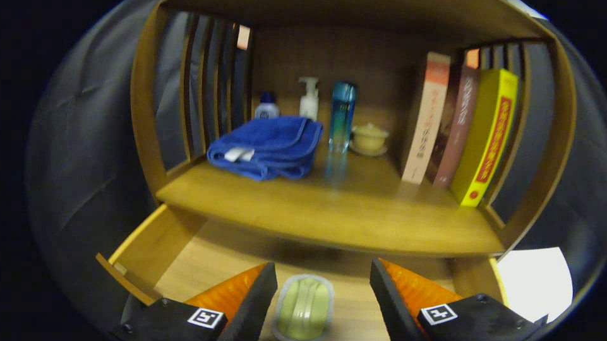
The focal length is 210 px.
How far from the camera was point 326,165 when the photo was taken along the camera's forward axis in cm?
40.1

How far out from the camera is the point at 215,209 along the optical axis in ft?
0.85

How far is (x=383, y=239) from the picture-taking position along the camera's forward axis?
0.21 m

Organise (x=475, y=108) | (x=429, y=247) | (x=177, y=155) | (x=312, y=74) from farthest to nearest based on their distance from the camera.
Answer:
(x=177, y=155), (x=312, y=74), (x=475, y=108), (x=429, y=247)

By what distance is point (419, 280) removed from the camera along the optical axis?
93 mm

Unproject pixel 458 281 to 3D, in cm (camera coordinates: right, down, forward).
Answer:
(26.0, 21.4, 22.5)

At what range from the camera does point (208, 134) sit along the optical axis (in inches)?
15.97

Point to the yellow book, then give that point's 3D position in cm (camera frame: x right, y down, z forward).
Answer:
(486, 137), at (27.8, -6.5, 22.1)

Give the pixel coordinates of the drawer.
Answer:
(175,251)

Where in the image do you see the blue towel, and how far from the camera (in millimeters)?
[267, 147], 329 millimeters

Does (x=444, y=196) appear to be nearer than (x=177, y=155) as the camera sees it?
Yes

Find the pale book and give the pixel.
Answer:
(427,119)

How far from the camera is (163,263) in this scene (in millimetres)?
260

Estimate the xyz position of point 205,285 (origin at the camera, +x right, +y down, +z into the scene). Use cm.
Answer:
(-16.0, 20.1, 25.0)

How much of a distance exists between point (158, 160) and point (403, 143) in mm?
513

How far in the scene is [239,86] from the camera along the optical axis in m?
0.47

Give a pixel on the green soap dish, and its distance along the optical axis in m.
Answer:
[303, 309], 0.213 m

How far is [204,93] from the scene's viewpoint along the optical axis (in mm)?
357

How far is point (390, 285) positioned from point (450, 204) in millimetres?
267

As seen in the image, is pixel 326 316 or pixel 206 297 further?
pixel 326 316

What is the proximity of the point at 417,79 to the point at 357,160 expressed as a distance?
25.5 centimetres

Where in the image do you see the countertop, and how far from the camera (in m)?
(327,213), 0.261 m

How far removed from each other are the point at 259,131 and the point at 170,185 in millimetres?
193
